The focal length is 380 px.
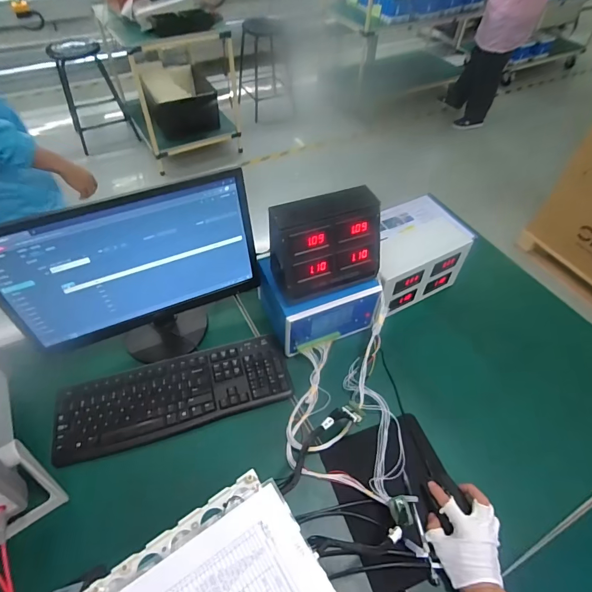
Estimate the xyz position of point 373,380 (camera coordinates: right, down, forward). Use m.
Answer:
(0.161, 0.175, 0.782)

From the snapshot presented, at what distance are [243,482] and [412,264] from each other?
55.2 centimetres

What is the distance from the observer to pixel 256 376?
2.481ft

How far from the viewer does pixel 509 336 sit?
2.532ft

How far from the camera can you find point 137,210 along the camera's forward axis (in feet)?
2.022

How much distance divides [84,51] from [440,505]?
284.4 cm

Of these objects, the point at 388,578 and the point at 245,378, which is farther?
the point at 245,378

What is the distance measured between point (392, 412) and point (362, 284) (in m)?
0.256

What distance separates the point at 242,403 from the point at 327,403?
0.166m

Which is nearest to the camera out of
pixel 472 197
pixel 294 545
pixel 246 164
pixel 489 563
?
pixel 294 545

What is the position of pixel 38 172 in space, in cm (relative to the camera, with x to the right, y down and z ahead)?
(-80.4, -38.5, 117.2)

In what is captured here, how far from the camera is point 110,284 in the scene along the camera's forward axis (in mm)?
677

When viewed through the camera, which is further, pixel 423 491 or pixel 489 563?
pixel 423 491

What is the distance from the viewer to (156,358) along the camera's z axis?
2.659 ft

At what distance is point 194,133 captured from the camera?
2.406 metres

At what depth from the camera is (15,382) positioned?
689 mm

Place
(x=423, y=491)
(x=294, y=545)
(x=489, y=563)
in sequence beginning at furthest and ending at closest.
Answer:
(x=423, y=491) > (x=489, y=563) > (x=294, y=545)

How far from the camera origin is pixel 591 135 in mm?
1585

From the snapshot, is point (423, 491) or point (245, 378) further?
point (245, 378)

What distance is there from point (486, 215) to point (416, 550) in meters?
1.984

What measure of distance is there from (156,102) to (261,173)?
2.416 feet

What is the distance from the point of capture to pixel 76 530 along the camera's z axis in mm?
616

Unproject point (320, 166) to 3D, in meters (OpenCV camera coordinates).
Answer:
(0.170, -0.899, 2.601)
